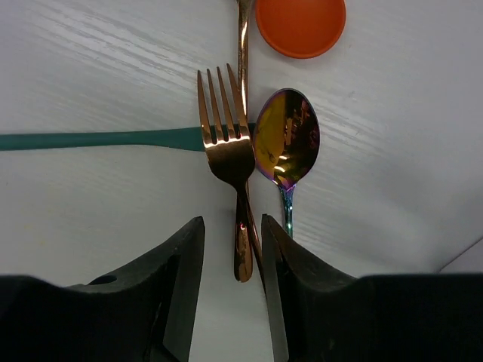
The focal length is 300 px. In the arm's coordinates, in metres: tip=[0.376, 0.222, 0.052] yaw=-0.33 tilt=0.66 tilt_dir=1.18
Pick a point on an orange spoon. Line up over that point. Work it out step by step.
Orange spoon: pixel (301, 23)
Going straight down, the gripper lands at: (232, 207)
Gap right in the image ~ 0.033 m
Gap up in the image ~ 0.094 m
Image right, in the arm's axes = (cos(yaw), sin(yaw)) = (cos(-0.33), sin(-0.33)) = (0.946, -0.324)
Image up, in the arm's axes = (-sin(yaw), cos(yaw)) = (0.324, 0.946)
Move = gap right * image right + gap up * image up = 0.033 * (0.946, -0.324) + 0.094 * (0.324, 0.946) = (0.062, 0.078) m
Goal = tip + move = (0.376, 0.222) + (0.062, 0.078) = (0.438, 0.300) m
Distance to move = sqrt(0.062**2 + 0.078**2) = 0.100 m
Already lined up (within 0.02 m)? 0.100 >= 0.02, so no
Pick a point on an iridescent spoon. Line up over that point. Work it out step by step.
Iridescent spoon: pixel (286, 139)
Going straight down, the gripper lands at: (232, 207)
Gap right in the image ~ 0.027 m
Gap up in the image ~ 0.040 m
Image right, in the arm's axes = (cos(yaw), sin(yaw)) = (cos(-0.33), sin(-0.33)) = (0.946, -0.324)
Image up, in the arm's axes = (-sin(yaw), cos(yaw)) = (0.324, 0.946)
Move = gap right * image right + gap up * image up = 0.027 * (0.946, -0.324) + 0.040 * (0.324, 0.946) = (0.039, 0.029) m
Goal = tip + move = (0.376, 0.222) + (0.039, 0.029) = (0.415, 0.251) m
Distance to move = sqrt(0.039**2 + 0.029**2) = 0.049 m
Already lined up (within 0.02 m)? 0.049 >= 0.02, so no
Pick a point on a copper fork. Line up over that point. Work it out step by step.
Copper fork: pixel (227, 151)
Going straight down, the gripper lands at: (232, 207)
Gap right in the image ~ -0.003 m
Gap up in the image ~ 0.035 m
Image right, in the arm's axes = (cos(yaw), sin(yaw)) = (cos(-0.33), sin(-0.33)) = (0.946, -0.324)
Image up, in the arm's axes = (-sin(yaw), cos(yaw)) = (0.324, 0.946)
Move = gap right * image right + gap up * image up = -0.003 * (0.946, -0.324) + 0.035 * (0.324, 0.946) = (0.009, 0.034) m
Goal = tip + move = (0.376, 0.222) + (0.009, 0.034) = (0.385, 0.256) m
Distance to move = sqrt(0.009**2 + 0.034**2) = 0.035 m
Already lined up (within 0.02 m)? 0.035 >= 0.02, so no
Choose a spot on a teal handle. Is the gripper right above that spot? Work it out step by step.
Teal handle: pixel (99, 139)
Going straight down, the gripper lands at: (232, 207)
Gap right in the image ~ -0.071 m
Gap up in the image ~ 0.041 m
Image right, in the arm's axes = (cos(yaw), sin(yaw)) = (cos(-0.33), sin(-0.33)) = (0.946, -0.324)
Image up, in the arm's axes = (-sin(yaw), cos(yaw)) = (0.324, 0.946)
Move = gap right * image right + gap up * image up = -0.071 * (0.946, -0.324) + 0.041 * (0.324, 0.946) = (-0.054, 0.062) m
Goal = tip + move = (0.376, 0.222) + (-0.054, 0.062) = (0.322, 0.284) m
Distance to move = sqrt((-0.054)**2 + 0.062**2) = 0.082 m
Lined up (within 0.02 m)? 0.082 >= 0.02, so no
